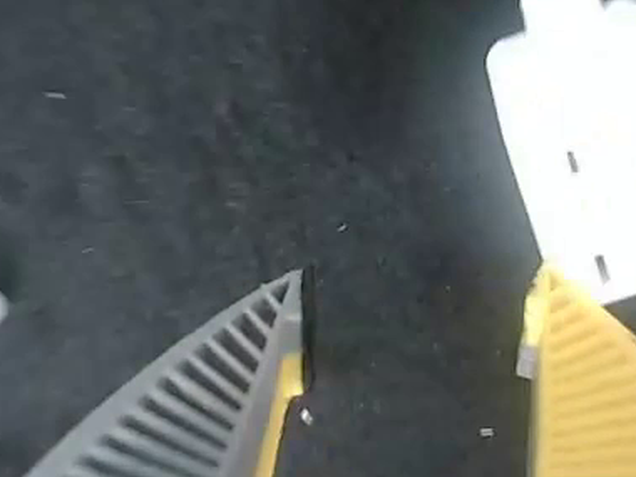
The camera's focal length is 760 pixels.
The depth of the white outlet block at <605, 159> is 5.7 in.
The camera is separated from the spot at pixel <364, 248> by 6.3 in.
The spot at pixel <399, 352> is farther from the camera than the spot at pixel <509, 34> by 1.4 in.
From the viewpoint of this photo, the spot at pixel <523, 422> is 7.0 in away.
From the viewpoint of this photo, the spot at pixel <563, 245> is 6.0 in away.
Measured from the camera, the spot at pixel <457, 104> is 5.6 in away.
